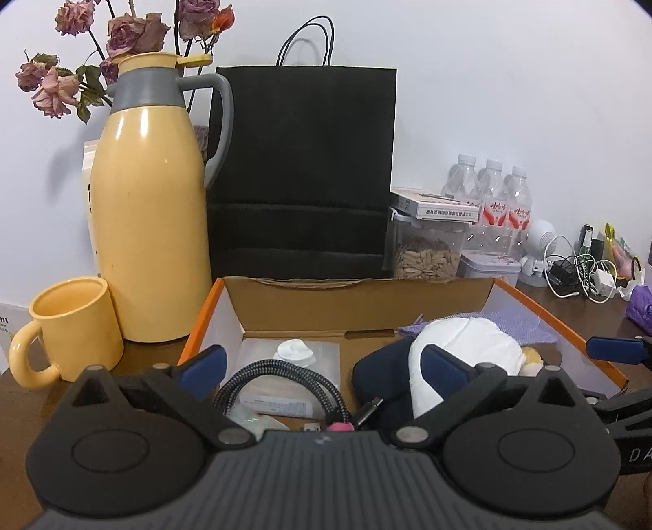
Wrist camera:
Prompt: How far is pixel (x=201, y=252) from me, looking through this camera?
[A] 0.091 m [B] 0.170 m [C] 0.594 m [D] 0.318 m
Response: [D]

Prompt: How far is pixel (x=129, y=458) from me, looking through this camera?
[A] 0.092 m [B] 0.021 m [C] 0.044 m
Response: [C]

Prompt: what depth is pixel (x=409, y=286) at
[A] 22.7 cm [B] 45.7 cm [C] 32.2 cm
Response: [C]

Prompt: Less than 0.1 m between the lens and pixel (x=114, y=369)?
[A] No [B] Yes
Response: [A]

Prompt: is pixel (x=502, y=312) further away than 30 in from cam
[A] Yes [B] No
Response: [B]

